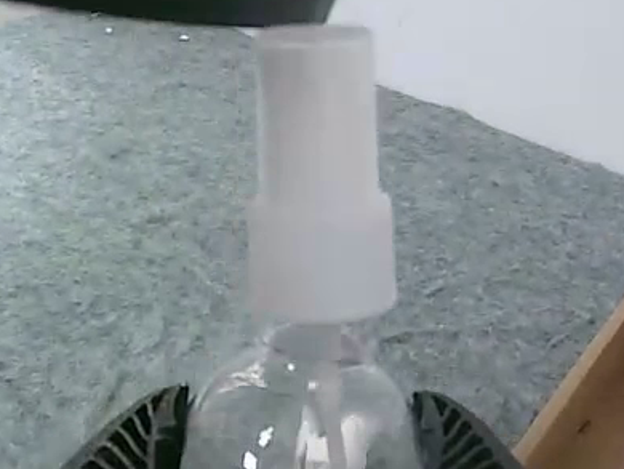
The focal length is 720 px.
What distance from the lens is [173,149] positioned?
44.5cm

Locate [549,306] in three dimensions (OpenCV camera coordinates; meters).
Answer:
(0.118, 0.036, 0.354)

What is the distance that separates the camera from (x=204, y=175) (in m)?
0.43

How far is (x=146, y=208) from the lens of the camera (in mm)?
395

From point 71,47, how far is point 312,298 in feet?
1.69

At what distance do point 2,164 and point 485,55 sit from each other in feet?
1.02

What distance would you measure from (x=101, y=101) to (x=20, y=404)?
26.2 centimetres

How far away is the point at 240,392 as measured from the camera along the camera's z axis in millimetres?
116

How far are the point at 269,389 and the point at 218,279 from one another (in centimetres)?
24.3

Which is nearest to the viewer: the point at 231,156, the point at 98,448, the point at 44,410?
the point at 98,448

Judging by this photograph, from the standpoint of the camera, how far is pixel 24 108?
0.48m

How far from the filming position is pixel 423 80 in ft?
1.72

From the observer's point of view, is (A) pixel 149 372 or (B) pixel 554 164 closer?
(A) pixel 149 372

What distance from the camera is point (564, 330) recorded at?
339mm

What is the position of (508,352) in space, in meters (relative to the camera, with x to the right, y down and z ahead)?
(0.089, 0.054, 0.325)

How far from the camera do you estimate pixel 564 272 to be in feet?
1.24

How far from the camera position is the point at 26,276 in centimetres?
34.5

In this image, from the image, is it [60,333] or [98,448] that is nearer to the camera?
[98,448]

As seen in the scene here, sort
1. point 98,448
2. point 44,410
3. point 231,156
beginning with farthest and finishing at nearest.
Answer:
1. point 231,156
2. point 44,410
3. point 98,448

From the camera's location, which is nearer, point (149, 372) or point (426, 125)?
point (149, 372)

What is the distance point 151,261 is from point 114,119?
0.15m

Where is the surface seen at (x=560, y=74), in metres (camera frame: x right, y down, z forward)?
(0.158, -0.101, 0.458)
